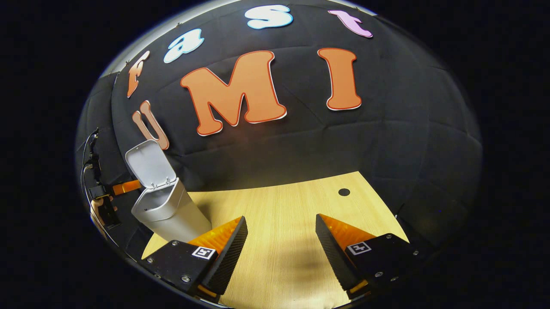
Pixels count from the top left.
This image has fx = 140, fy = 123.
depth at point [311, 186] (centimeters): 79.9
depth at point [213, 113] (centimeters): 56.1
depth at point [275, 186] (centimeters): 86.0
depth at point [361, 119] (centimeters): 60.8
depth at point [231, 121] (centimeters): 59.1
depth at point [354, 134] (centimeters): 66.0
